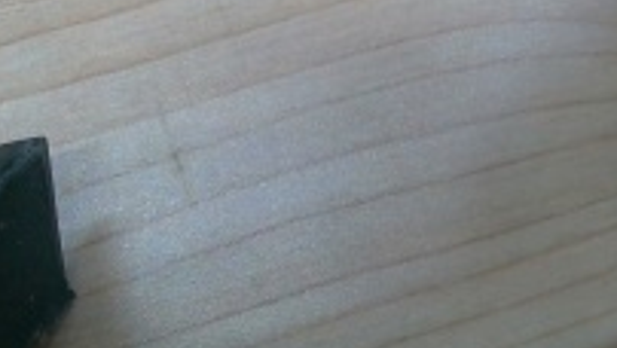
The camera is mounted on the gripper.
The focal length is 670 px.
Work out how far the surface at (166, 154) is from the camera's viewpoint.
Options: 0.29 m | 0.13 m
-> 0.13 m
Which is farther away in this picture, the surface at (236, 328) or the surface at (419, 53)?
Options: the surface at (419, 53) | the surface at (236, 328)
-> the surface at (419, 53)
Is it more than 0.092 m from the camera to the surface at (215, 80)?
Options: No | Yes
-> Yes
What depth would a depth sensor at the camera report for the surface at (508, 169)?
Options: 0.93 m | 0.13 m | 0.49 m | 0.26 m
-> 0.13 m
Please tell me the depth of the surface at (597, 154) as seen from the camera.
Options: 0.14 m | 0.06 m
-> 0.14 m
